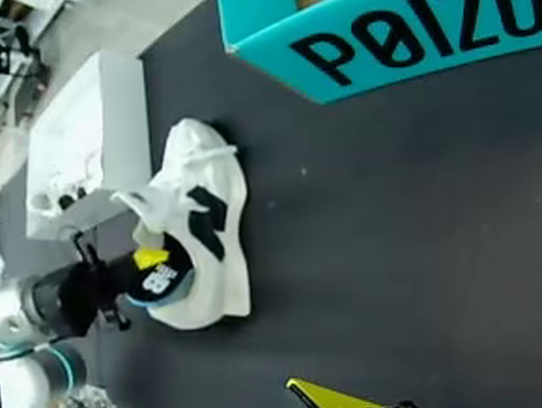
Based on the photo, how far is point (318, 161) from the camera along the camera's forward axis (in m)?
0.462

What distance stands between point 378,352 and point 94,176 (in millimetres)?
569

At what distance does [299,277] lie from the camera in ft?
1.503

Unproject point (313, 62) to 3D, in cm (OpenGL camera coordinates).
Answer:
(4.8, 13.6, -37.2)

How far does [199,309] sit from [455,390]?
30.6 centimetres

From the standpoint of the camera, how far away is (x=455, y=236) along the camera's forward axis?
356 mm

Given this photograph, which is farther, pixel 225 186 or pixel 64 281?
pixel 225 186

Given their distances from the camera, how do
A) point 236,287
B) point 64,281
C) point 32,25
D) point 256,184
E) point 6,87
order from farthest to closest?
point 6,87
point 32,25
point 256,184
point 236,287
point 64,281

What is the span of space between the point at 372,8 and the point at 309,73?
0.119 meters

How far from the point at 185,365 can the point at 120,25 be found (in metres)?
2.523

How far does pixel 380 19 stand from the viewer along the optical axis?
0.984 ft

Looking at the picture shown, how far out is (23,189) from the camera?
1.125m

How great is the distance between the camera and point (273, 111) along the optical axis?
20.17 inches

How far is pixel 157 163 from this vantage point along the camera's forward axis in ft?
2.158

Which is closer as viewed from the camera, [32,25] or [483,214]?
[483,214]

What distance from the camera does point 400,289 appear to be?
38.3 centimetres

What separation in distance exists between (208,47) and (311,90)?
0.845 feet

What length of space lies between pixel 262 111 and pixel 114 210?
13.85 inches

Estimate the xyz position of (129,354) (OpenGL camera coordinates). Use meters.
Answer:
(-0.247, -0.274, -0.647)

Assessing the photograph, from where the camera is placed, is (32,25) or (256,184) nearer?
(256,184)

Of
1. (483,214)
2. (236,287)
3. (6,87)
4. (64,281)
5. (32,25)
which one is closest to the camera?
(483,214)

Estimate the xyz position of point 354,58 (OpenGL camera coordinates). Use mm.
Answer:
(88, 139, -364)

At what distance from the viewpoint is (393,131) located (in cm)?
40.9
